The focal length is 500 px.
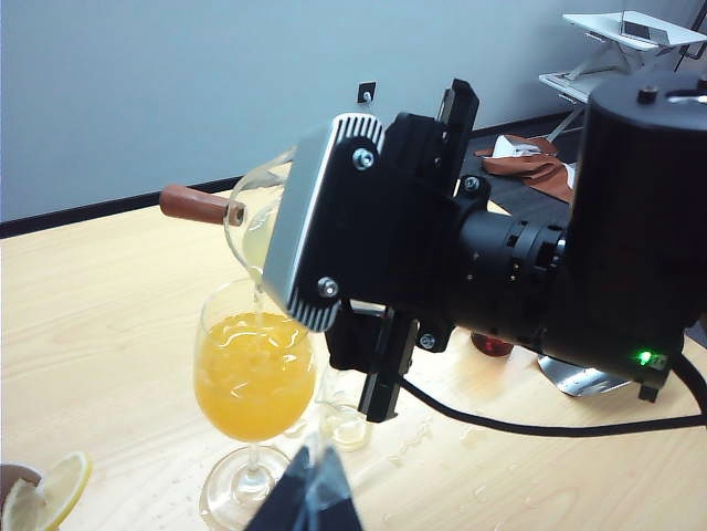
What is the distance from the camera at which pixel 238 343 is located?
0.292m

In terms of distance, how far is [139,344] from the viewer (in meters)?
0.514

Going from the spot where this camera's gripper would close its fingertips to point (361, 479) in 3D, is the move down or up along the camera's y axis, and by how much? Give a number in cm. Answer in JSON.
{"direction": "down", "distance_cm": 14.6}

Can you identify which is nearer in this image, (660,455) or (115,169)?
(660,455)

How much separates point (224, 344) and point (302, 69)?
78.24 inches

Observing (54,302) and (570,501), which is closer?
(570,501)

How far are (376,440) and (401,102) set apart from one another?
2.288m

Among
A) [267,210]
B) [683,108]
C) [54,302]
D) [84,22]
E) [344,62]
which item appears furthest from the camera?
[344,62]

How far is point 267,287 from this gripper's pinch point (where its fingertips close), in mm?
94

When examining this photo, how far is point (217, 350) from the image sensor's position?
287 millimetres

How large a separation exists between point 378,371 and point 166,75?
5.947ft

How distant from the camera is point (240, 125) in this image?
2.060 meters

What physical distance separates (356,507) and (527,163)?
8.425ft

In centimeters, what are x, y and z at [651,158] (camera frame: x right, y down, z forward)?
(8.8, -3.3, 15.3)

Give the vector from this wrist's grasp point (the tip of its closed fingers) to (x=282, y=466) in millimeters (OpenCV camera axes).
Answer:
(-60, 134, 339)

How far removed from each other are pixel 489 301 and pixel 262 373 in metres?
0.142

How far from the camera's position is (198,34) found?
1738 mm

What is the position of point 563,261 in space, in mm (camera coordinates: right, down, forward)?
(81, -2, 202)

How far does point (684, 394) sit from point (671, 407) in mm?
34

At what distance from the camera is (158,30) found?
1.650m

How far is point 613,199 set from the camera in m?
0.168

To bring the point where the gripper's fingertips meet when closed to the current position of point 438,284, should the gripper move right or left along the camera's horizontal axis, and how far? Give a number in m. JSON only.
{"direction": "right", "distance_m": 0.042}

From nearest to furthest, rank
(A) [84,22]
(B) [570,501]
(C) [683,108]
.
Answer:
(C) [683,108], (B) [570,501], (A) [84,22]

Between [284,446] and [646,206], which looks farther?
[284,446]

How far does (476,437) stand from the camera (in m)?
0.484

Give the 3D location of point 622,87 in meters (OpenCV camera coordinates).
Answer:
(0.088, -0.061, 0.171)

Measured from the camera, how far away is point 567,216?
248.6 centimetres
